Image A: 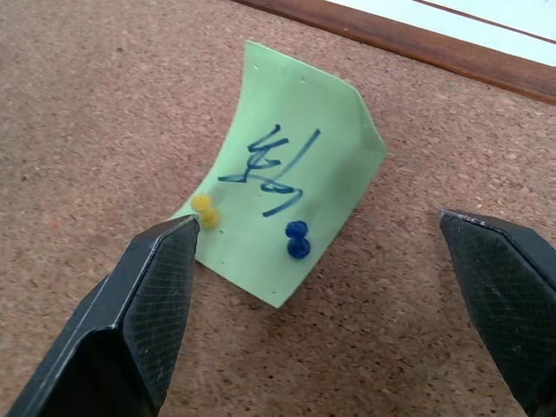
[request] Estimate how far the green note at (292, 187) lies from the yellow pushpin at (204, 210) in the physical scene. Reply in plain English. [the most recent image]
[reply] From the yellow pushpin at (204, 210) to the green note at (292, 187) it is 1.2 inches.
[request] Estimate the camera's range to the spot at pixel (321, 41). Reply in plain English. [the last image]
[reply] The distance from the camera to the spot at pixel (321, 41) is 6.2 inches.
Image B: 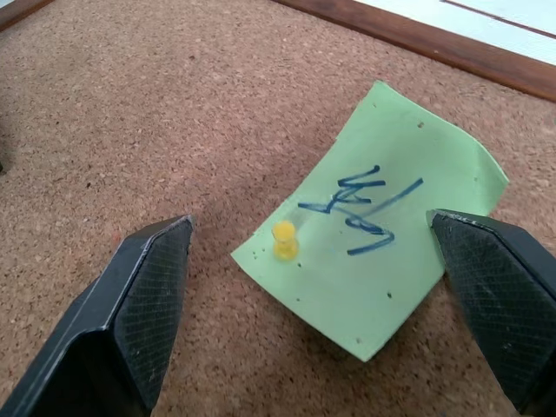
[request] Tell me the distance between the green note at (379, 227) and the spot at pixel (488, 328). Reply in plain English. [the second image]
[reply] From the green note at (379, 227) to the spot at pixel (488, 328) it is 1.7 inches.
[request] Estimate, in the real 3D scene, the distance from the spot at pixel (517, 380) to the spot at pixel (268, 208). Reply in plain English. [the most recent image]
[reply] The segment joining the spot at pixel (517, 380) and the spot at pixel (268, 208) has a length of 3.1 inches.
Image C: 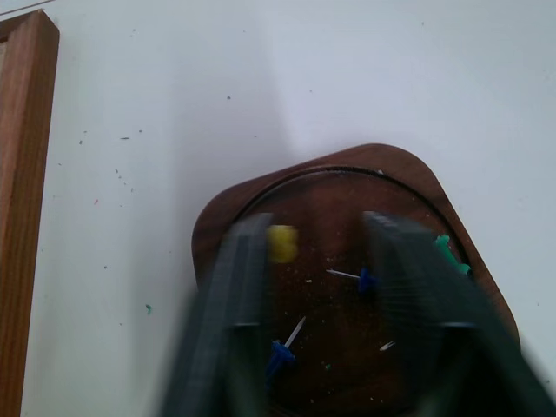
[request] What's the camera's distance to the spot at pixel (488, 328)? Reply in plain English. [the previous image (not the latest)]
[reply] The estimated depth of the spot at pixel (488, 328) from the camera is 2.9 inches.
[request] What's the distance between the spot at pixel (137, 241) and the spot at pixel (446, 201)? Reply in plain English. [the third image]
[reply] distance from the spot at pixel (137, 241) to the spot at pixel (446, 201) is roughly 4.7 inches
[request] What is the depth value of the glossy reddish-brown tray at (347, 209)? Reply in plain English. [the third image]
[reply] Looking through the camera, the glossy reddish-brown tray at (347, 209) is about 4.9 inches away.
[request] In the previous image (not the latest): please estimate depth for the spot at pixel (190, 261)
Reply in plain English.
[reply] The spot at pixel (190, 261) lies at roughly 4.3 inches from the camera.
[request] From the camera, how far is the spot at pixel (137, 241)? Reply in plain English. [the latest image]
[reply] The spot at pixel (137, 241) appears at a camera distance of 5.5 inches.
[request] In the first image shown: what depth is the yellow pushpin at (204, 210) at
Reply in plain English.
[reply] Looking through the camera, the yellow pushpin at (204, 210) is about 4.5 inches away.
